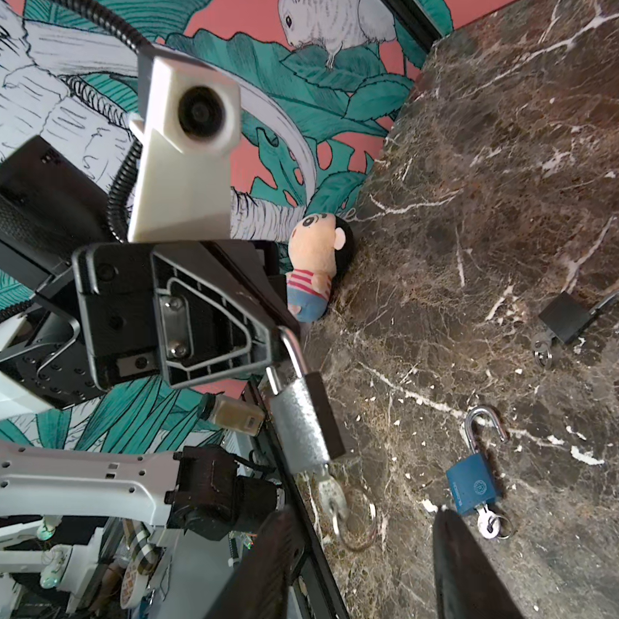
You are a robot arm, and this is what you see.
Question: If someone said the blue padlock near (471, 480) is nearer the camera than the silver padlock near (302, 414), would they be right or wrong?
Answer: Wrong.

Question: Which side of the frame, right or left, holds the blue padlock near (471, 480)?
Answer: Right.

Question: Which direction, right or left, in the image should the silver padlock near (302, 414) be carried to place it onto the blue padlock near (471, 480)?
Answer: Right.

